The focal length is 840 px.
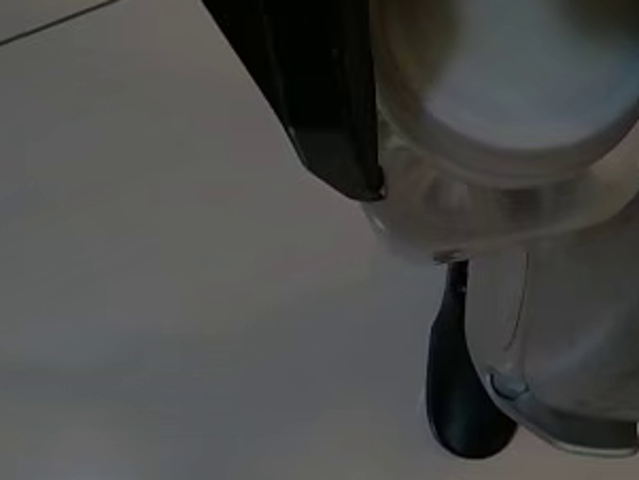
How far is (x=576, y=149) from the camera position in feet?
0.322

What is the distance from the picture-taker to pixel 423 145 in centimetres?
10.3

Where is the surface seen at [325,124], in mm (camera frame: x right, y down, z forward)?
(1, -12, 90)

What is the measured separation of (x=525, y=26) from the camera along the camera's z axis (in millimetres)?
94

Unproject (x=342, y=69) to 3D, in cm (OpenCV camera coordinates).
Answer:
(0.3, -1.7, 8.4)

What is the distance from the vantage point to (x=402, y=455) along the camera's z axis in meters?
0.576

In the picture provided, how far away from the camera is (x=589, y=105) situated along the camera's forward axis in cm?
9.6

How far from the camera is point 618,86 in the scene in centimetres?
9.5

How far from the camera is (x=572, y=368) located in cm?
19.1

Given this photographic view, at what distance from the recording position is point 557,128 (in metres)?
0.097

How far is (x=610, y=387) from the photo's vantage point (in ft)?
0.593

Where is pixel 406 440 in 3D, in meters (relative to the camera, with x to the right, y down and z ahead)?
(0.061, 0.140, 0.578)
